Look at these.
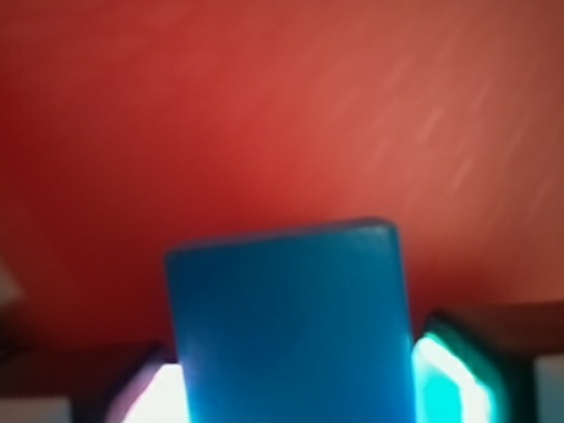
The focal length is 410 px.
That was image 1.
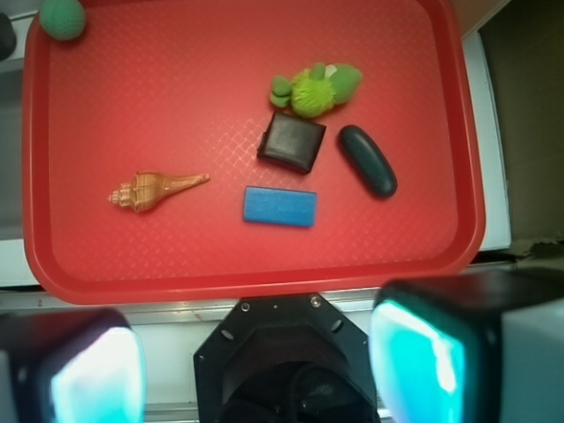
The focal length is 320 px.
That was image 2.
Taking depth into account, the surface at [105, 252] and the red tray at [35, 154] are 0.108 m apart.
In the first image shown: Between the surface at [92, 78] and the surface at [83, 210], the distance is 0.025 m.
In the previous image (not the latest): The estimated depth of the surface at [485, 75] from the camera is 0.073 m.
